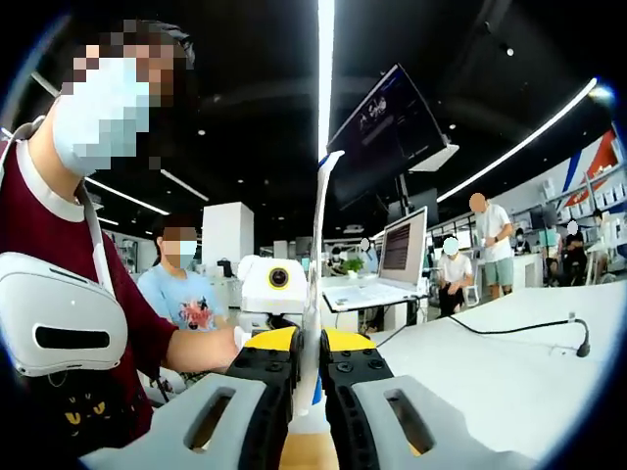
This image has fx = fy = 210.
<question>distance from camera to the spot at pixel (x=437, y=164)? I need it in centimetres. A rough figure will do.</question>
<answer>That's 295 centimetres.</answer>
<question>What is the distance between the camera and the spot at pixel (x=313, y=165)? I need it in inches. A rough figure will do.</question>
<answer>I'd estimate 144 inches.</answer>
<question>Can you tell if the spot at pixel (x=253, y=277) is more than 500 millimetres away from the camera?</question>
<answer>no</answer>
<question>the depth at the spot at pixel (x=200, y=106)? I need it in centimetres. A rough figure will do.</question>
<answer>The camera is 200 centimetres from the spot at pixel (x=200, y=106).</answer>
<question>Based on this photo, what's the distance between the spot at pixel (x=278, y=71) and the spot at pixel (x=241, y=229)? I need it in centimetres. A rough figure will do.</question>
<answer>My estimate is 332 centimetres.</answer>
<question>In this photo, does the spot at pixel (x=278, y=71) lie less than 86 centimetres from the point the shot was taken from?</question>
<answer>no</answer>
